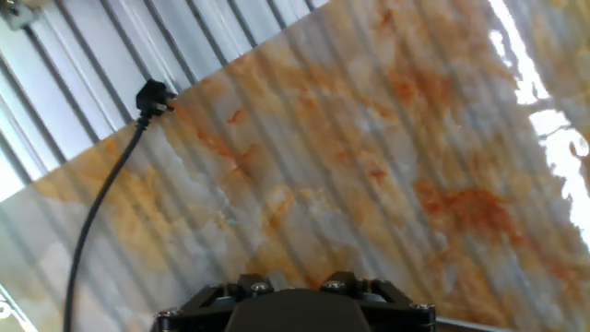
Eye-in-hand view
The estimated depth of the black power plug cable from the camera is 428 millimeters.
